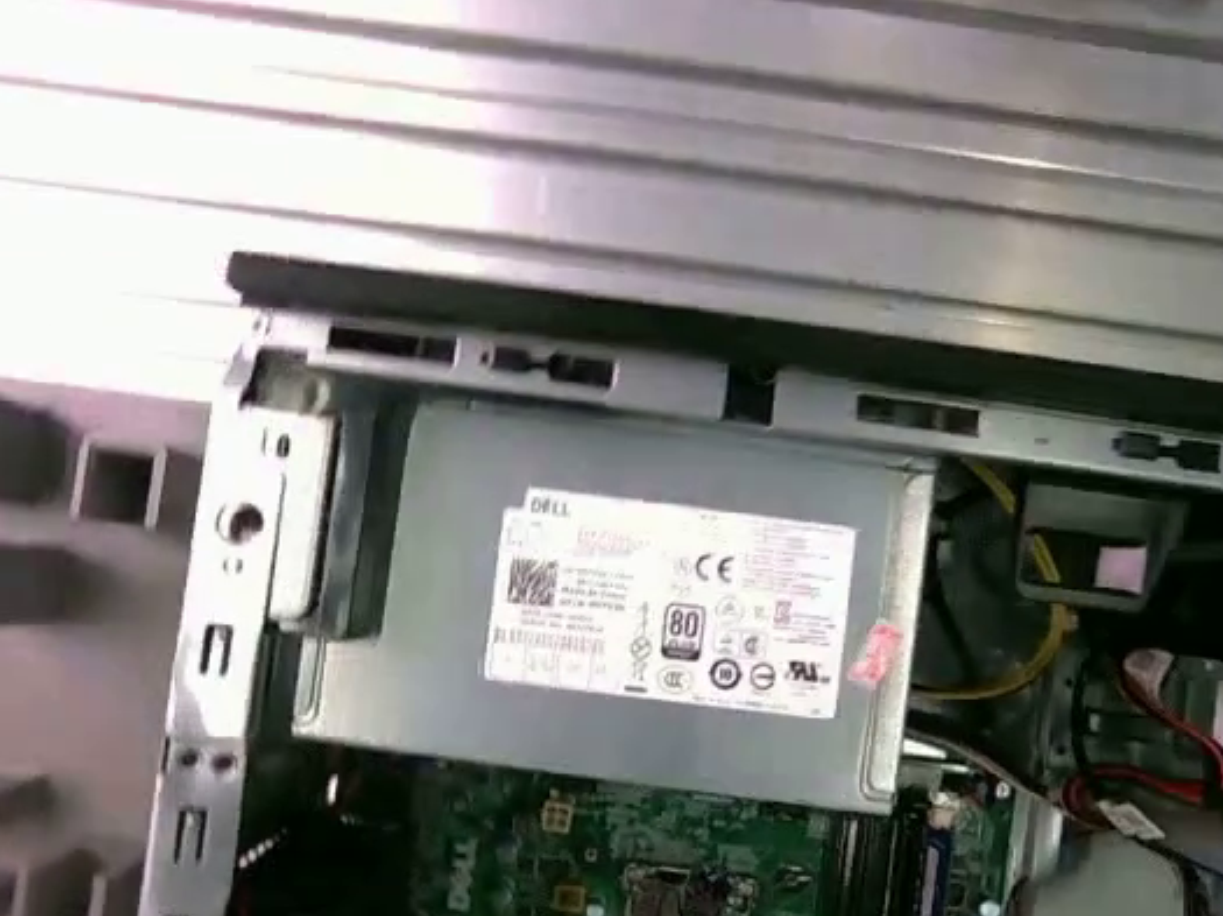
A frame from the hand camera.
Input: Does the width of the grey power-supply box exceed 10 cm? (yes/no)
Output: No.
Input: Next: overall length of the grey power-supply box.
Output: About 12 cm.
